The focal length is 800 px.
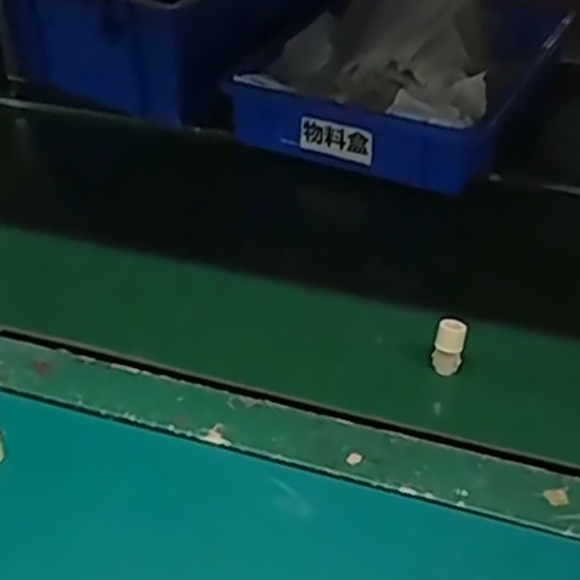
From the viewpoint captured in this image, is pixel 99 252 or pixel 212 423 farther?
pixel 99 252

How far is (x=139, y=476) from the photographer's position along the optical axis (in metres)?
0.525

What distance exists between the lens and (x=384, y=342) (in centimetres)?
62.7

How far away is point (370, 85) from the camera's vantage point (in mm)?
830

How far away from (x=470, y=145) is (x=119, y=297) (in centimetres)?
36.0

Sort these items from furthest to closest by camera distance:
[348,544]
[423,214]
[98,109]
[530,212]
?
[98,109] > [530,212] > [423,214] > [348,544]

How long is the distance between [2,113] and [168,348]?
1.554 ft

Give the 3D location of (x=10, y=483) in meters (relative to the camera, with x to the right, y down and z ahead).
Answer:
(-0.188, 0.130, 0.531)

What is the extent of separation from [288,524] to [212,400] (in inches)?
4.25

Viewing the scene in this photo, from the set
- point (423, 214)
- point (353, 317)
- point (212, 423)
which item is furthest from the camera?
point (423, 214)

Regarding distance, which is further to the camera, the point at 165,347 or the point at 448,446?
the point at 165,347

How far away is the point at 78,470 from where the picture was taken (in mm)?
530

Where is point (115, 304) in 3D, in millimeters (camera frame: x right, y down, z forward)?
(-144, 12, 658)

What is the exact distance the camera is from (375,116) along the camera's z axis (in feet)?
2.543

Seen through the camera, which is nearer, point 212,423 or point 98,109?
point 212,423

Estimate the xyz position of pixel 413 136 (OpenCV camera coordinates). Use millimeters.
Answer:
(118, -146, 780)

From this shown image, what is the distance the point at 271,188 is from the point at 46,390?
356mm

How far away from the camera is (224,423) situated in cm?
54.6

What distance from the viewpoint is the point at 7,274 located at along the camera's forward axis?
0.685m

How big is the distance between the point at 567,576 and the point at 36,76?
0.815m

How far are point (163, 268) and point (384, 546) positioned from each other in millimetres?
280

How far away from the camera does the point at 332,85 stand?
861 millimetres

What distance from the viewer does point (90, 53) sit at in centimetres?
91.4
